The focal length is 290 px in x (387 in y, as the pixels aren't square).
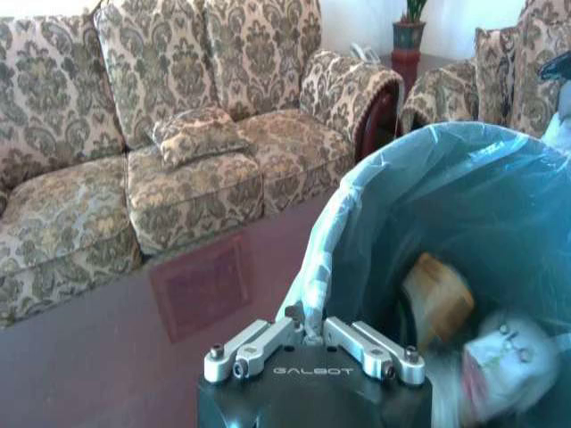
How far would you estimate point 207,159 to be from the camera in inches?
53.51

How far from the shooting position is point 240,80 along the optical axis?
5.713 ft

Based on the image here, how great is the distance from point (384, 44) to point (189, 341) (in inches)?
101.50

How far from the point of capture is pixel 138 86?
152.3 centimetres

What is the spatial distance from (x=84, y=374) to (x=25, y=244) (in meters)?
0.67

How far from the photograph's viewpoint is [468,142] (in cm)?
22.8

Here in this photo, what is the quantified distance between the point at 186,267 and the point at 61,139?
107.9 centimetres

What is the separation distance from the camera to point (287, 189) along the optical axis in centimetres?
139.2

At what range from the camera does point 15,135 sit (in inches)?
52.54

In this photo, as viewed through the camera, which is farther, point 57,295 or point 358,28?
point 358,28

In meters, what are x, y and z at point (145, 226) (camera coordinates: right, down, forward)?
(-0.577, 0.029, 1.147)

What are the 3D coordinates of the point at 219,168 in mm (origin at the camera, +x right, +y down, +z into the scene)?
(-320, -168, 1311)

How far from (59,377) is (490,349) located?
0.78 meters

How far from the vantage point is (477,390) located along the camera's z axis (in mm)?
256

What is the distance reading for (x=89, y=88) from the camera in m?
1.44

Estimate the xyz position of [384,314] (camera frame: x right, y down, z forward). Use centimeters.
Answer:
(9.7, 7.6, 29.9)

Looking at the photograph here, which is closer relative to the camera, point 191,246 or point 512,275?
point 512,275

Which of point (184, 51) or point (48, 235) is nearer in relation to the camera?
point (48, 235)

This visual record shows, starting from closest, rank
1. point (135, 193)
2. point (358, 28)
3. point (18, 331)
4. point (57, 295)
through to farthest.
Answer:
point (18, 331)
point (57, 295)
point (135, 193)
point (358, 28)

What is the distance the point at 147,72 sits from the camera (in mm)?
1526

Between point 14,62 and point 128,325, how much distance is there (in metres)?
1.25

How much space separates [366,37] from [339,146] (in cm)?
134.9

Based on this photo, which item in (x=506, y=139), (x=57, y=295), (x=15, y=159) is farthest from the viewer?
(x=15, y=159)
